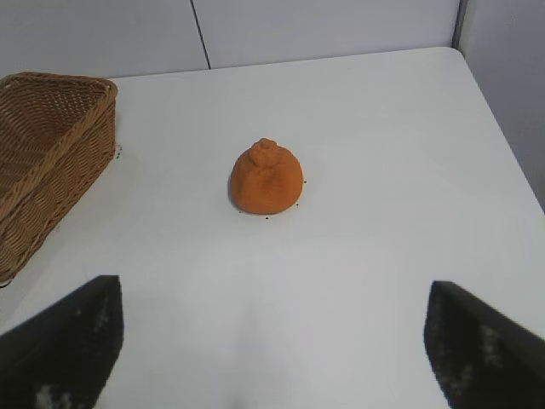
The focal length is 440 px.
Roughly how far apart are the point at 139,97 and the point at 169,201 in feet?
0.801

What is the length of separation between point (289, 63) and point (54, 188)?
400mm

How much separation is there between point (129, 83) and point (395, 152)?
436 millimetres

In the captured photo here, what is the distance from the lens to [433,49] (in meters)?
0.682

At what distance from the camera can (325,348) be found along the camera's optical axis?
366mm

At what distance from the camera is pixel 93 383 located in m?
0.105

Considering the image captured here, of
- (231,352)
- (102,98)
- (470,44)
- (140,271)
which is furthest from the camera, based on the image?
(470,44)

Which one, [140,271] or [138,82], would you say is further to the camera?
[138,82]

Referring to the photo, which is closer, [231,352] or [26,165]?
[231,352]

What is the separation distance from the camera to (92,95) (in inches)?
22.05

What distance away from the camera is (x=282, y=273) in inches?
16.60

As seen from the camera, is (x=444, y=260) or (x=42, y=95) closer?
(x=444, y=260)

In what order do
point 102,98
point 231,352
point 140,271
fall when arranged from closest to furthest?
point 231,352 < point 140,271 < point 102,98

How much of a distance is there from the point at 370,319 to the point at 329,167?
200 mm

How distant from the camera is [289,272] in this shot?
0.422 meters

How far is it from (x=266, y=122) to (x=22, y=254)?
0.327 meters

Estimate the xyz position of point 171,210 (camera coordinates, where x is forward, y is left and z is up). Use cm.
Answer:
(49.6, 11.8, -1.8)

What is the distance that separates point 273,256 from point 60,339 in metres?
0.353

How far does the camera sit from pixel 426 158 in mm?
514

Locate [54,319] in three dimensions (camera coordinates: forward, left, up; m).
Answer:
(0.092, 0.046, -0.026)

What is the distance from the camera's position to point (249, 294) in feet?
1.342

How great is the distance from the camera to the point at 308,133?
0.570 m

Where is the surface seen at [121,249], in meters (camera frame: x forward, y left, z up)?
(0.464, 0.163, -0.057)
